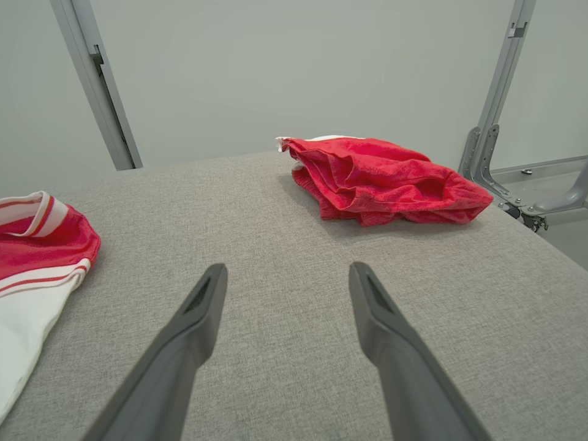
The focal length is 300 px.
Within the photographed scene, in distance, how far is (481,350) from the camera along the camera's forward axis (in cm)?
18.4

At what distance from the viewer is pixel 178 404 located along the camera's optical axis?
6.1 cm

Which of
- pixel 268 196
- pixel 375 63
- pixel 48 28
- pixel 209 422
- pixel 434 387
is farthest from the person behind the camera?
pixel 375 63

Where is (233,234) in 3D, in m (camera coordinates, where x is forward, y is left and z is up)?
(0.271, 0.055, -0.013)

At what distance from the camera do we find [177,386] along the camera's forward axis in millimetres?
62

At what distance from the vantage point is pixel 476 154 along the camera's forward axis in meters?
1.007

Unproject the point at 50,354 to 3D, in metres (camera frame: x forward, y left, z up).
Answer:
(0.171, 0.150, -0.082)

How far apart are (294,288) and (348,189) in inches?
3.56

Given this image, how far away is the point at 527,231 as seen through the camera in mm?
291

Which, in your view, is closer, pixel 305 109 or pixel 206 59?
pixel 206 59

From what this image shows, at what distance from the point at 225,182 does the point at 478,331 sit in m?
0.291

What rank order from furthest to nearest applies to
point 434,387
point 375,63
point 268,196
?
point 375,63 > point 268,196 > point 434,387

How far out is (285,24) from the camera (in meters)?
0.691

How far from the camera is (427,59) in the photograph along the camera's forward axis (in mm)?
815

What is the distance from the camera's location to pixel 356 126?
2.815 ft

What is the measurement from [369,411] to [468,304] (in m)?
0.111

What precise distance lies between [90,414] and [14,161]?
79.1 cm

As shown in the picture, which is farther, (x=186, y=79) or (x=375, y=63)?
(x=375, y=63)

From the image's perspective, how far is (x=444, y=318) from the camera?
20.2 cm

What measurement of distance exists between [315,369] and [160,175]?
0.334 metres

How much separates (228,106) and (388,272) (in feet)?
2.102

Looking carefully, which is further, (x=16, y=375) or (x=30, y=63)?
(x=30, y=63)

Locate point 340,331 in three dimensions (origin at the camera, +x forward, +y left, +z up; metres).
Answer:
(0.190, -0.030, -0.071)
